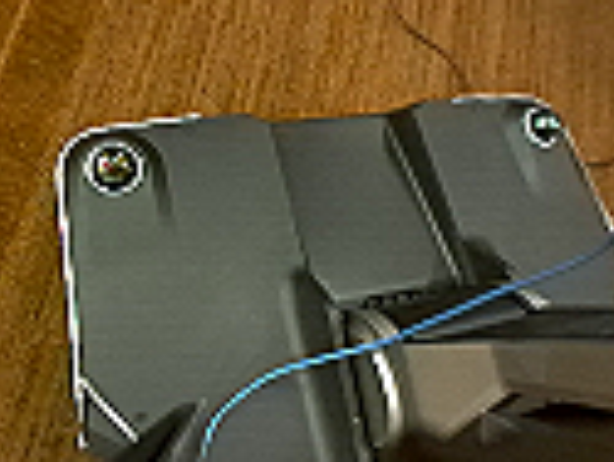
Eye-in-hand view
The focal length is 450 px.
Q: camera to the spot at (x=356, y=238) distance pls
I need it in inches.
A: Somewhere near 20.5 inches.
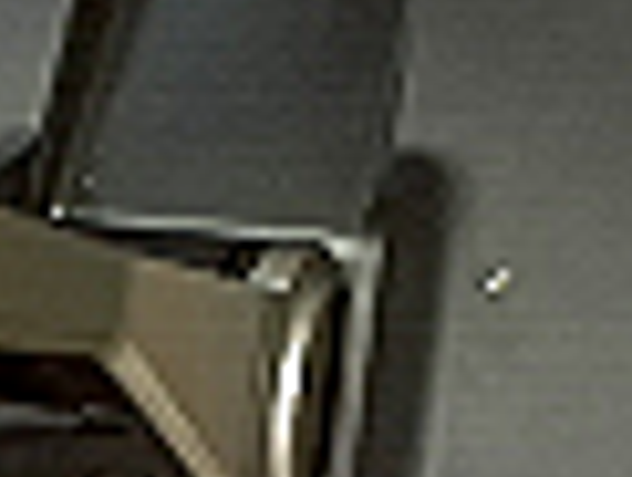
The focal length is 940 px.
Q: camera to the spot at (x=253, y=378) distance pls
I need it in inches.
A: Somewhere near 14.2 inches.
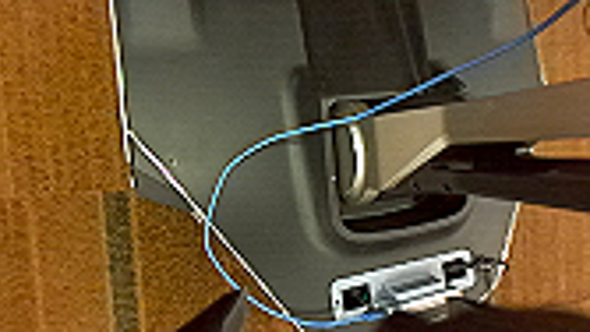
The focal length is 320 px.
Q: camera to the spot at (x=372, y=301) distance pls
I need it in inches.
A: Somewhere near 16.3 inches.
